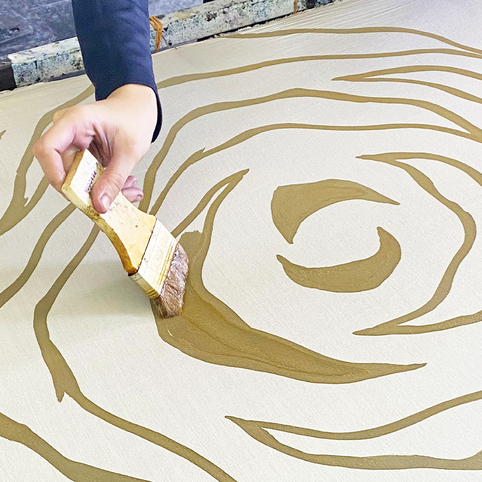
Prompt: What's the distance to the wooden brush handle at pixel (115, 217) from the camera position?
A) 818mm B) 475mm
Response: A

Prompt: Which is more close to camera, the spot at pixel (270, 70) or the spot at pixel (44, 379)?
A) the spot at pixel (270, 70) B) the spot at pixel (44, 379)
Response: B

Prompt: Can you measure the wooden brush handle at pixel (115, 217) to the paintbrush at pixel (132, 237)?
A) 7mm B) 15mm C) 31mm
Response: C

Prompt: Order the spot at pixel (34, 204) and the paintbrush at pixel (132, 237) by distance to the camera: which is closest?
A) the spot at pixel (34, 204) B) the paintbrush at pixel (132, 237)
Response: B

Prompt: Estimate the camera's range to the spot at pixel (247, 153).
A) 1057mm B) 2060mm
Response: A

